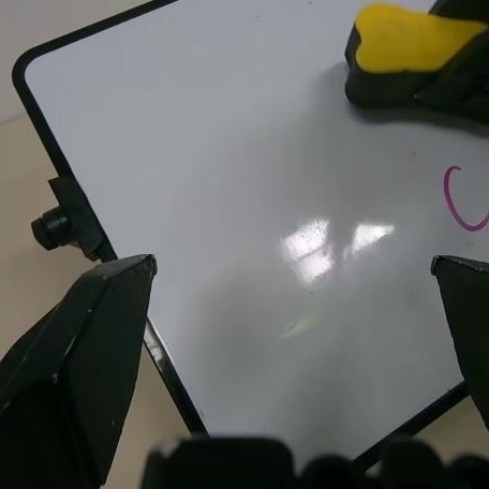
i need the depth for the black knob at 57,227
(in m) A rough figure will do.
0.15 m.
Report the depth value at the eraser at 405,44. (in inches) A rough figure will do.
6 in.
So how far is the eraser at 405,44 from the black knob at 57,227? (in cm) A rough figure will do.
14 cm.
